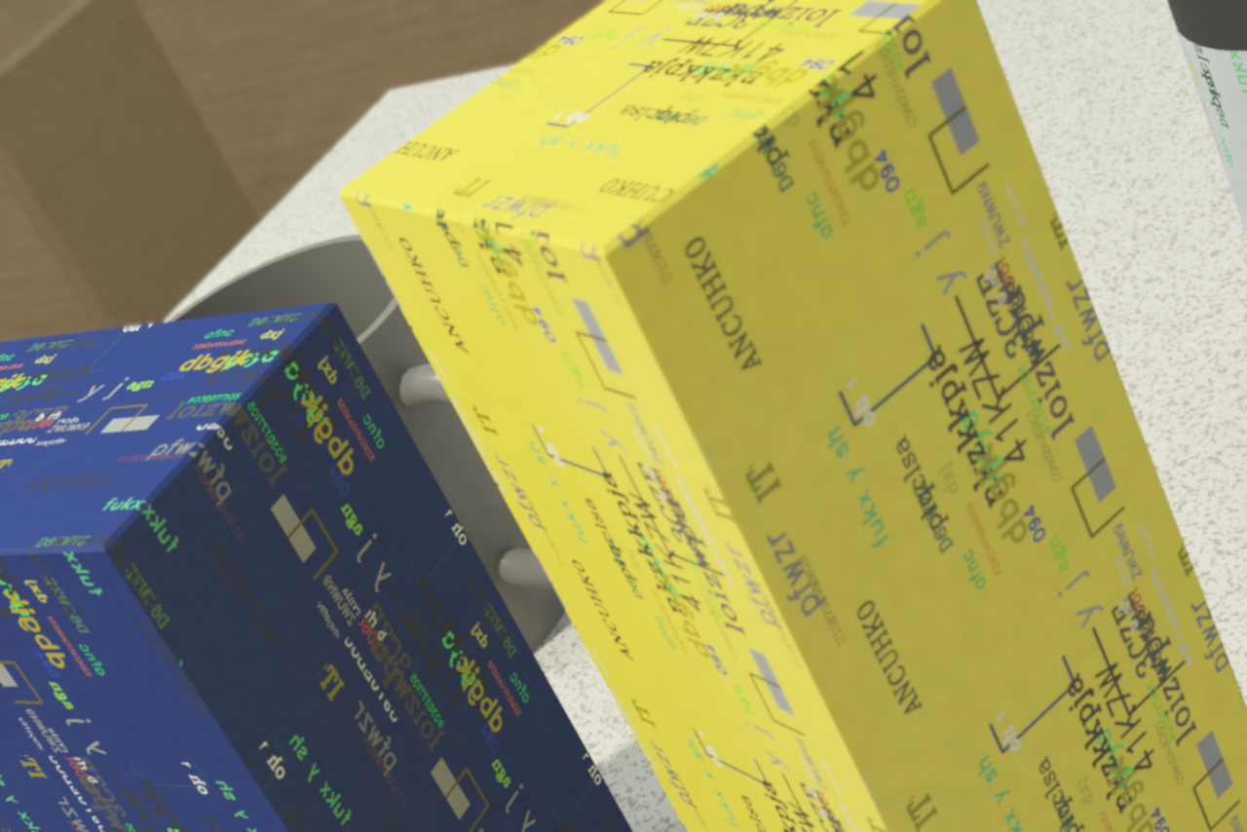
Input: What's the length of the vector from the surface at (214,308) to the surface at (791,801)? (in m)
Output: Approximately 0.341 m
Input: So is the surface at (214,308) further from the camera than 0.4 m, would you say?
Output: Yes
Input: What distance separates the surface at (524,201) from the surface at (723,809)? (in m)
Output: Approximately 0.112 m
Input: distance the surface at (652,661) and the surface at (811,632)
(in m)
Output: Approximately 0.049 m
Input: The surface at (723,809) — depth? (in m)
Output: Approximately 0.355 m
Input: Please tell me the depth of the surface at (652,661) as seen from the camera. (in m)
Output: Approximately 0.339 m
